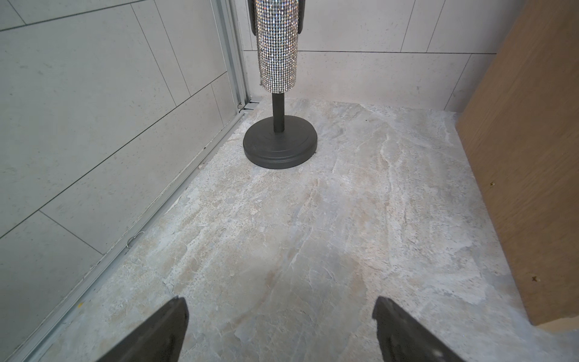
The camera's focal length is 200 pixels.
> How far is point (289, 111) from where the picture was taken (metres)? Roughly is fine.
About 0.37 metres
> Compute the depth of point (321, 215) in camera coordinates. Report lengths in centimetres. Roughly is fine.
About 21 centimetres
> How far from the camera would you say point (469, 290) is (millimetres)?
About 159 millimetres
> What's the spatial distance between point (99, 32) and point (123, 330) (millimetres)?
About 280 millimetres
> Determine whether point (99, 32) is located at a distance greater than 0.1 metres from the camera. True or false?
True
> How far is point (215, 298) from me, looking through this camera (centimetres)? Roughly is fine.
About 17 centimetres
